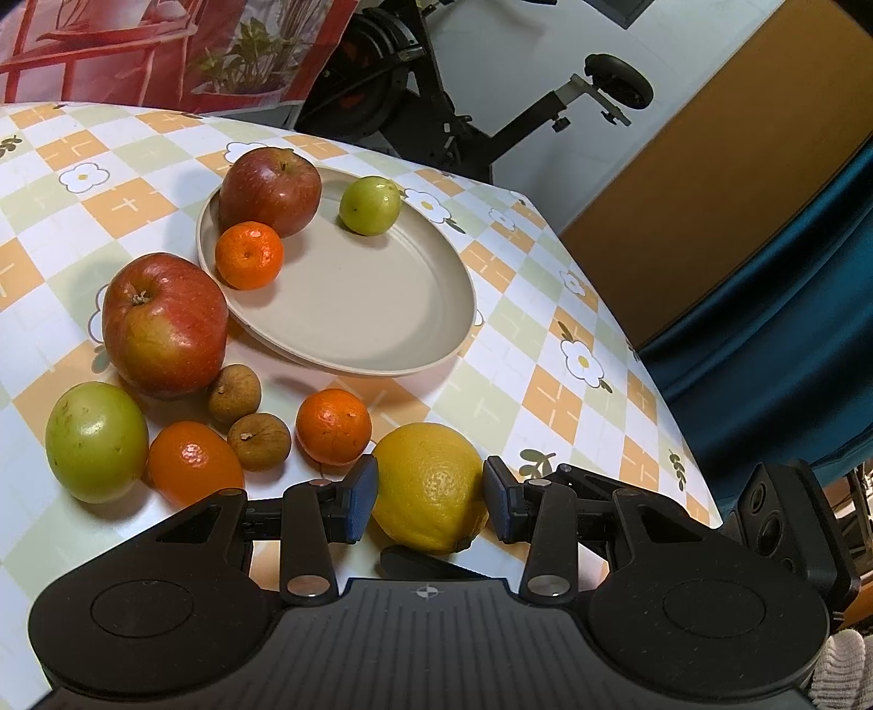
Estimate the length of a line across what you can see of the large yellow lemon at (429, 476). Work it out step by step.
Real size ≈ 5.4 cm
Endpoints: (429, 554), (430, 422)
Size in the image = √((430 − 429)² + (554 − 422)²) = 132 px
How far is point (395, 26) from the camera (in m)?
0.883
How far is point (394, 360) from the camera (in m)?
0.244
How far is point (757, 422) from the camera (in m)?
0.490
